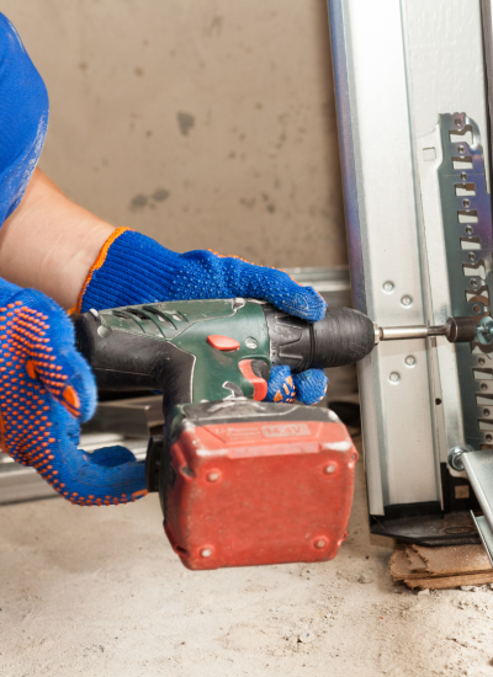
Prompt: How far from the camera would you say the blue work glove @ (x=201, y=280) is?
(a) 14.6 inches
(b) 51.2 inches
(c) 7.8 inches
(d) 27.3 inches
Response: d

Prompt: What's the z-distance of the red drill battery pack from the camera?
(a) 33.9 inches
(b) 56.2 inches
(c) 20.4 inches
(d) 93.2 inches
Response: c

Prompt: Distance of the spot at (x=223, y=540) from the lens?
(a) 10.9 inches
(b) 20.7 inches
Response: b

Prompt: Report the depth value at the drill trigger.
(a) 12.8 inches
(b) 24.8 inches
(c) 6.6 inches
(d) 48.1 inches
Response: b

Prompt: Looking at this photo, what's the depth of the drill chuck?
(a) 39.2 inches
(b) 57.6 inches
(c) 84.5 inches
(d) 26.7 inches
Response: d

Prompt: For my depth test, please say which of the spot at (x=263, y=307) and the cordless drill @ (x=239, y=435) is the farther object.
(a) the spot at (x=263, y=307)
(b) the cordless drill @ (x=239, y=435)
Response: a

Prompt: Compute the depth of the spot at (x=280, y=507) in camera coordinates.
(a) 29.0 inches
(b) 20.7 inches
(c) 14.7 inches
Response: b

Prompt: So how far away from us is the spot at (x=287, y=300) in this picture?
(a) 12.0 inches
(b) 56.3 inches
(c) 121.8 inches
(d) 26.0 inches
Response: d

